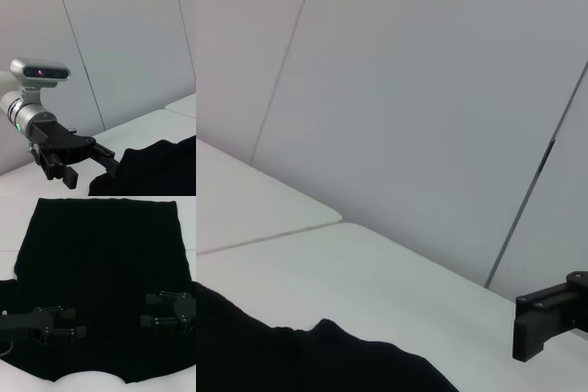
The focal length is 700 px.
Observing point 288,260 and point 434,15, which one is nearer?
point 288,260

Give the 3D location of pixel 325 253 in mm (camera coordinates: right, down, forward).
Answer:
(-75, 65, 783)

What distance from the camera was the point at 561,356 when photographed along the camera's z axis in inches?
29.78

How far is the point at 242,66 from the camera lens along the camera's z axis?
3.317 feet

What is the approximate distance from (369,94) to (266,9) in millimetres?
189

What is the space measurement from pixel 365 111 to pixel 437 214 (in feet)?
0.559

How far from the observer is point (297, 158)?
1.000 meters

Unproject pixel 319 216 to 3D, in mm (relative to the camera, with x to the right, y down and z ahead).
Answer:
(-94, 27, 907)

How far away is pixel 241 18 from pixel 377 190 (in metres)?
0.308

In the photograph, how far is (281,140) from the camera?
1.006m

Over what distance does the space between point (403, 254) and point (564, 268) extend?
0.207m

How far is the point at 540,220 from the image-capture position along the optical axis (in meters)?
0.893

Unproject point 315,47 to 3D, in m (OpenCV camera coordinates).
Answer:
(-0.105, -0.202, 0.971)

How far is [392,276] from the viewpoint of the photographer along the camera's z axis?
2.604 ft

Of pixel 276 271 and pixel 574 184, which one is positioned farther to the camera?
pixel 574 184

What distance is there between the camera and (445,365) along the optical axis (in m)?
0.623

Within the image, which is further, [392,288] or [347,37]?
[347,37]

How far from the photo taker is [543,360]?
2.384ft

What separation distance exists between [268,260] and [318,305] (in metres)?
0.088

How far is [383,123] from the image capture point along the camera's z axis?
949 millimetres

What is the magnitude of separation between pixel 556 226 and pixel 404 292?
0.797 ft
